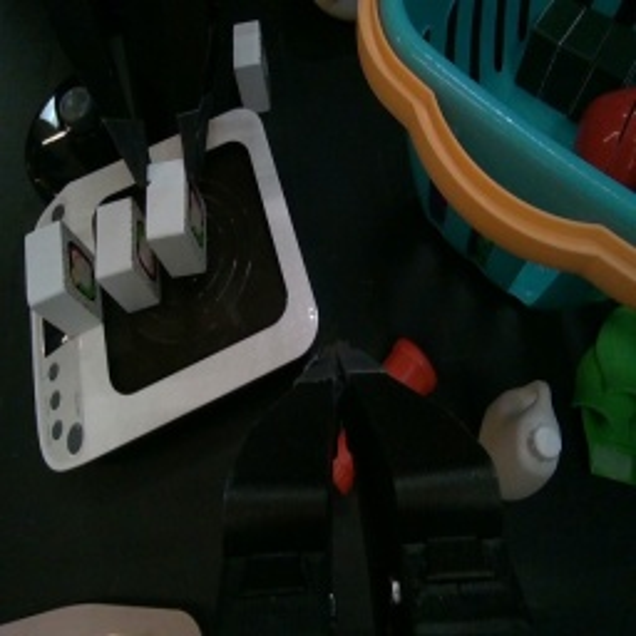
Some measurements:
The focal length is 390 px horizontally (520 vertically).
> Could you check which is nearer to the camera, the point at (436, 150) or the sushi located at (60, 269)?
point at (436, 150)
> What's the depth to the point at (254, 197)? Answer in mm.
274
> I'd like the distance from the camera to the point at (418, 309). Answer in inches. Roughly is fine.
11
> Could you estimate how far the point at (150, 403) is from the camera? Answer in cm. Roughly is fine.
23
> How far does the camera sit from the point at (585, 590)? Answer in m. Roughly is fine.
0.22
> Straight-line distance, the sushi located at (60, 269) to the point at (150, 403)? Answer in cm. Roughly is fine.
8
